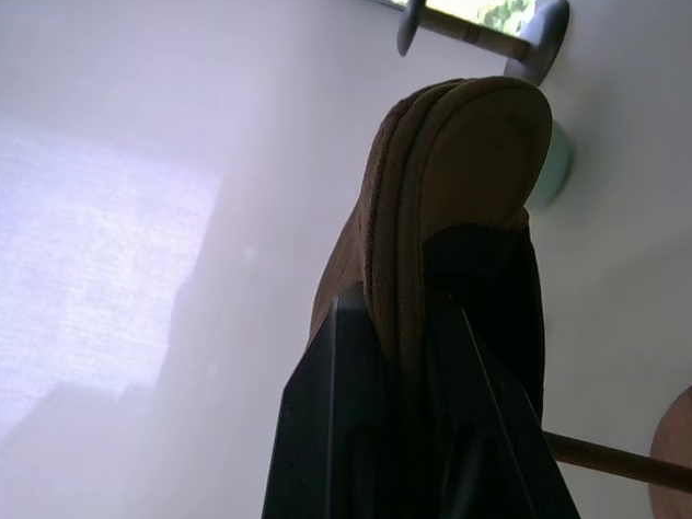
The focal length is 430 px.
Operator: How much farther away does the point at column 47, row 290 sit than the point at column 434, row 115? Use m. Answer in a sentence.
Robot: Measured from the camera, the point at column 47, row 290 sits behind the point at column 434, row 115 by 0.543 m.
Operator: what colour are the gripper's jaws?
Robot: black
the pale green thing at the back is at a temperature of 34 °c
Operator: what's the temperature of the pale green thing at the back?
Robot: it's at 34 °c.
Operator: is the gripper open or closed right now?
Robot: closed on something
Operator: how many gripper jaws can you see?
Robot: two
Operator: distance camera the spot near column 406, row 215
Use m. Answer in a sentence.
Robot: The range from the camera to the spot near column 406, row 215 is 0.074 m.
